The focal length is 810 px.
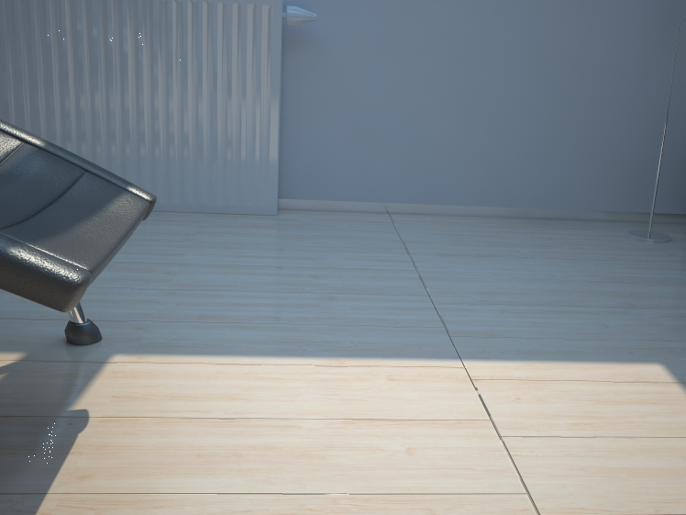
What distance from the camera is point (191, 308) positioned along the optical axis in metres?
2.04

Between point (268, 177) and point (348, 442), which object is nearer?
point (348, 442)

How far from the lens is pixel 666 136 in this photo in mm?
3240

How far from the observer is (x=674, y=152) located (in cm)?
326

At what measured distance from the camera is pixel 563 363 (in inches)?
70.9

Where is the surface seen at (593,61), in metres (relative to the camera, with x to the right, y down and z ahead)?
(0.98, -0.77, 3.14)

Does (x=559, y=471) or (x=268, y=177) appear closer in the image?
(x=559, y=471)

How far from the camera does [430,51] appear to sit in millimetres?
3105

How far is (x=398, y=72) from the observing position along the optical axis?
3.12 meters

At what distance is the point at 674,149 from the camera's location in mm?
3256

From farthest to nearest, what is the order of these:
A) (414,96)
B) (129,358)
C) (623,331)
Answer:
(414,96) → (623,331) → (129,358)

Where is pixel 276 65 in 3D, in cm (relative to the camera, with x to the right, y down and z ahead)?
(-24, -70, 297)

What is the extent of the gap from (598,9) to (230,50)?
141cm

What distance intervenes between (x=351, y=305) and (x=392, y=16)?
55.2 inches

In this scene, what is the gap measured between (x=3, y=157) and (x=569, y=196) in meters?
2.36

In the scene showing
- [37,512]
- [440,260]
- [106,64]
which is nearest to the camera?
[37,512]

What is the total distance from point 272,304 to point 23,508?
3.24ft

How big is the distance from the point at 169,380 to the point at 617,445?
0.86 metres

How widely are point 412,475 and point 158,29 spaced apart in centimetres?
212

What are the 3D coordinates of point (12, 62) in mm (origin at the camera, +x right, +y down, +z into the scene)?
(-1163, -685, 2922)

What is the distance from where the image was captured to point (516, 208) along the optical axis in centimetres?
329

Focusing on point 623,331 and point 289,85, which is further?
point 289,85

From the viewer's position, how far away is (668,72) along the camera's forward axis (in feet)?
10.4
